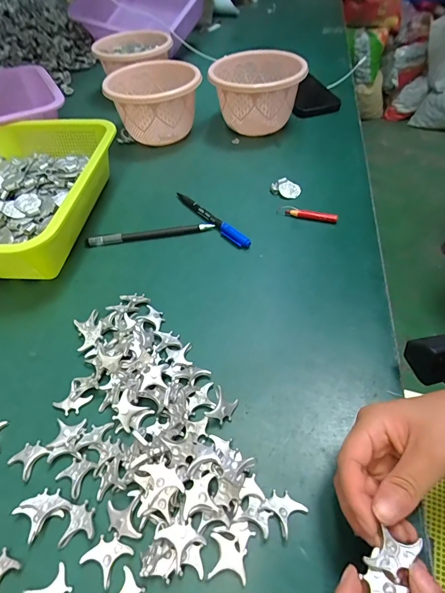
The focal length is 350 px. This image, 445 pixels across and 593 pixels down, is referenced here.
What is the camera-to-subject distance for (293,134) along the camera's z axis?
0.562m

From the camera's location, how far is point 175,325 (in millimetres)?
338

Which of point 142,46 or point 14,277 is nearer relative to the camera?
point 14,277

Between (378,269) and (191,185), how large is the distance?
267 millimetres

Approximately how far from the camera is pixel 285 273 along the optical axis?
0.382 metres

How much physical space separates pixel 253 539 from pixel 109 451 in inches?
4.69

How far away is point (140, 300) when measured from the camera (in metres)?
0.357

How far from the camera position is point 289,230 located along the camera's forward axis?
42.5cm

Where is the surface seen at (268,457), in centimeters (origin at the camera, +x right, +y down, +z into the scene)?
(3.4, 11.9, 26.0)

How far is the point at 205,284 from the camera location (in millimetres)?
370

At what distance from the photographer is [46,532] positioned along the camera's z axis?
0.783ft

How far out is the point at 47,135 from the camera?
19.17 inches

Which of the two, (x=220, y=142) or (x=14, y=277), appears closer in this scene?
(x=14, y=277)

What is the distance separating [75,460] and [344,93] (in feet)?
2.283

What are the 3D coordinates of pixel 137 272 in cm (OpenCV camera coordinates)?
(-9.3, -2.7, 38.5)

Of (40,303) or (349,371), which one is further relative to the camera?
(40,303)

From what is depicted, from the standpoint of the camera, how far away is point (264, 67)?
0.584 m

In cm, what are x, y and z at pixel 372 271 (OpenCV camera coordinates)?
(16.0, -2.6, 37.3)

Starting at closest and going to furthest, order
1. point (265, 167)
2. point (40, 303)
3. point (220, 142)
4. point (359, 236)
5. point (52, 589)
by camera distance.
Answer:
point (52, 589) < point (40, 303) < point (359, 236) < point (265, 167) < point (220, 142)

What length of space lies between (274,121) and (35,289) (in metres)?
0.424

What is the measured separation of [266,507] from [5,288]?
344 mm

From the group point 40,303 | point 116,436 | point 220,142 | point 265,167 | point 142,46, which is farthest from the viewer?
point 142,46

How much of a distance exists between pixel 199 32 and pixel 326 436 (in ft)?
3.599
